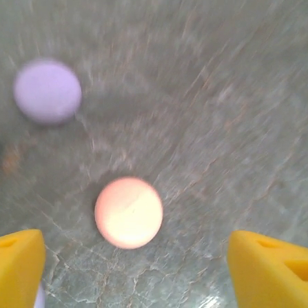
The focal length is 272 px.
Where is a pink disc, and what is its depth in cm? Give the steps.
Position in the image: (129, 212)
Endpoints: (128, 177), (128, 249)
Span in the image = 249 − 177 = 72 px
Physical span ≈ 5.0 cm
Distance from the camera = focal length × physical span / span in the image = 272 × 5.0 / 72 = 18.9 cm
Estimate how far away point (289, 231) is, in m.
0.245
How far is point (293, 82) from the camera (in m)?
0.307
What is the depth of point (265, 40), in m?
0.314
